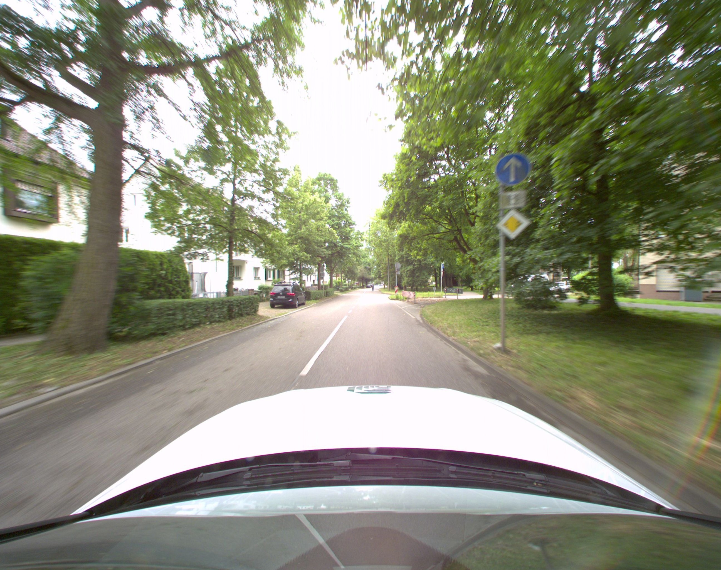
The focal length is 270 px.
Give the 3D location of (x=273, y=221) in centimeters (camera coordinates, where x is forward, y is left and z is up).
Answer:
(1340, 457, 302)

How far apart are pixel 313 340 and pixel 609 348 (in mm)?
6403

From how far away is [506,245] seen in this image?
8.08m

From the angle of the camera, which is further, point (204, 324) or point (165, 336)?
point (204, 324)

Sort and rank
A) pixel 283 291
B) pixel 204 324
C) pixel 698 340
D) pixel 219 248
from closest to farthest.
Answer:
pixel 698 340 < pixel 204 324 < pixel 219 248 < pixel 283 291

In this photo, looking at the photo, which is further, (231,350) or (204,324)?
(204,324)

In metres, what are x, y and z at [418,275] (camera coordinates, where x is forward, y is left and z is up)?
(41.02, -8.00, 1.19)

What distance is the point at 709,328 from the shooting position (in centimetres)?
624

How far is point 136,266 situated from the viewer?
6707mm

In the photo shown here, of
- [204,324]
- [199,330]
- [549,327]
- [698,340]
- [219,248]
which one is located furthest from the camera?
[219,248]

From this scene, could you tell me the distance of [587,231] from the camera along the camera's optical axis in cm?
571

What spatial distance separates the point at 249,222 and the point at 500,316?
10.6m

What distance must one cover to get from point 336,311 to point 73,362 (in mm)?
11247

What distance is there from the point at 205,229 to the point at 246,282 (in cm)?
1572

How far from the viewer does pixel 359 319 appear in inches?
466

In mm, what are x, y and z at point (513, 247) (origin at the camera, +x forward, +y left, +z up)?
(7734, -4230, 1008)

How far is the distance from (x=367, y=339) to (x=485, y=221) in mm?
5582

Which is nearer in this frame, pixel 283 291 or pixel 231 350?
pixel 231 350

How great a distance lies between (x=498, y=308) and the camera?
11756mm

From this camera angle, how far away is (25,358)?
4.51 meters

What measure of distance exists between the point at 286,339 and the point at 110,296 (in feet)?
12.7

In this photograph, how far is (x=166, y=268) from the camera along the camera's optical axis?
1270cm

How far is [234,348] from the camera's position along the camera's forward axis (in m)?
6.74
